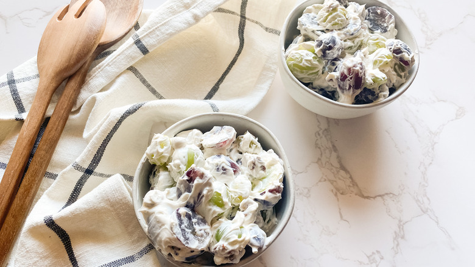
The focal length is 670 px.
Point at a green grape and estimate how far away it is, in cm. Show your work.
Location: (304, 65)
Endpoints: (287, 56), (320, 73)
Size in pixels = sqrt((320 - 287)^2 + (73 - 56)^2) = 37 px
True size: about 2.6 cm
Depth = focal length * true size / size in pixels = 670 * 2.6 / 37 = 47.1 cm
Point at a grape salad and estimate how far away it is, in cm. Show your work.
Location: (211, 194)
Endpoints: (148, 233), (277, 155)
Size in pixels = sqrt((277 - 148)^2 + (233 - 155)^2) = 151 px
True size: about 9.8 cm
Depth = focal length * true size / size in pixels = 670 * 9.8 / 151 = 43.5 cm
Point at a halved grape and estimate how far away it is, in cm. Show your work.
Location: (351, 79)
Endpoints: (345, 103), (355, 56)
Size in pixels = sqrt((355 - 345)^2 + (103 - 56)^2) = 48 px
True size: about 3.3 cm
Depth = focal length * true size / size in pixels = 670 * 3.3 / 48 = 46.1 cm
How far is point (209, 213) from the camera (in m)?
0.425
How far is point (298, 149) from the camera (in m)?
0.520
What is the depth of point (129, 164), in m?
0.504
